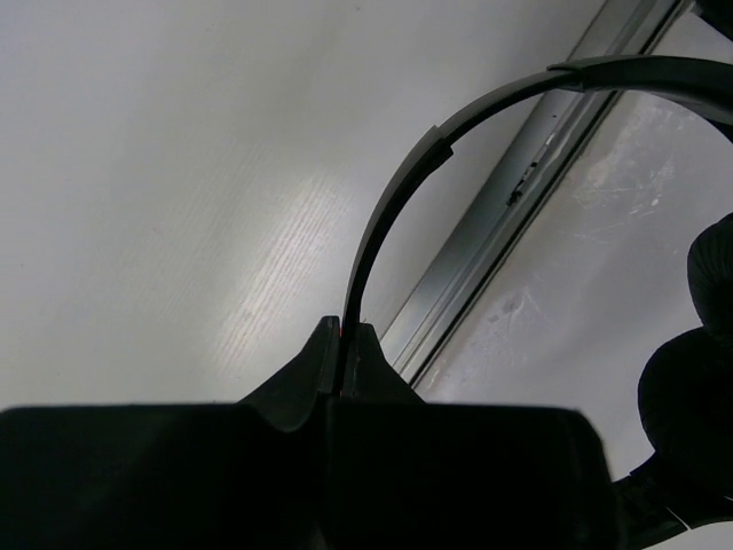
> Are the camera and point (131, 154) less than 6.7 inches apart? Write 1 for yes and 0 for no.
0
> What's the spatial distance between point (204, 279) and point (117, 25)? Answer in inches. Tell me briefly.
7.2 inches
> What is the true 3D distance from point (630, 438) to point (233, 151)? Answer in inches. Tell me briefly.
Straight line: 14.5 inches.
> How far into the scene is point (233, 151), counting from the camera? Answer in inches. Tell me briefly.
About 12.5 inches from the camera.
